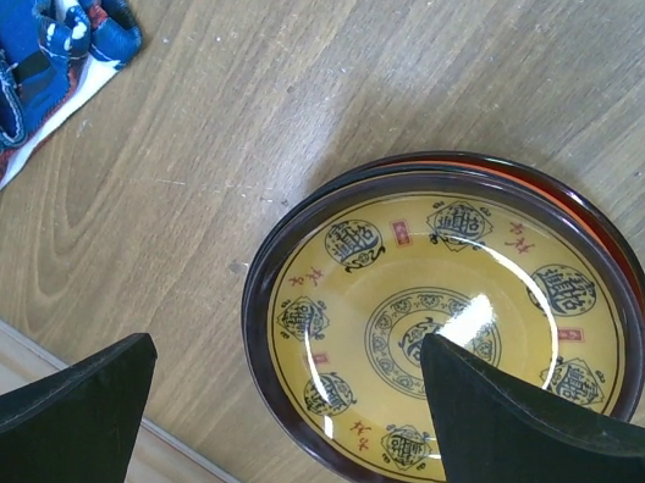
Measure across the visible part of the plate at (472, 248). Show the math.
Physical span ≈ 15.5 cm
Opposite edges: (266, 401), (619, 233)
Span in pixels = √((619 − 266)² + (401 − 233)²) = 391 px
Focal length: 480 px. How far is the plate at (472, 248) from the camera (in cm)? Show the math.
Depth = focal length × physical span ÷ span in pixels = 480 × 15.5 ÷ 391 = 19.0 cm
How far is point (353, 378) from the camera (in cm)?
21.7
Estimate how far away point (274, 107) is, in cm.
20.0
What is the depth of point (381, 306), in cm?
19.8
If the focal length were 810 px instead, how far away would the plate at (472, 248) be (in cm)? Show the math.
Depth = focal length × physical span ÷ span in pixels = 810 × 15.5 ÷ 391 = 32.1 cm
